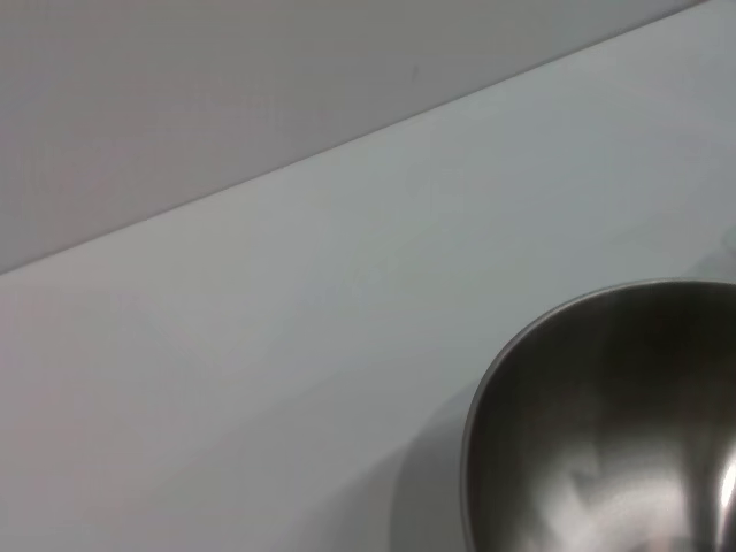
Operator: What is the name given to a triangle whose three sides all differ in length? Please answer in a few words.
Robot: A scalene triangle
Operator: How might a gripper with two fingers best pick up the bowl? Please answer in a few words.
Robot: By pinching its rim
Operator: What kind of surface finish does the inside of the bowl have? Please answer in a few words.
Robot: Smooth and shiny, with bright reflections
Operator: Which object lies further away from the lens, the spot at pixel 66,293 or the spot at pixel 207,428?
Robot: the spot at pixel 66,293
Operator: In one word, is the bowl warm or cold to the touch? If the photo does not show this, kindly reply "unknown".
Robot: Unknown
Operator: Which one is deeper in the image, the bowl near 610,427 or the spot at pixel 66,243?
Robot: the spot at pixel 66,243
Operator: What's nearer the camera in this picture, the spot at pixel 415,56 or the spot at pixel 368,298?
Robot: the spot at pixel 368,298
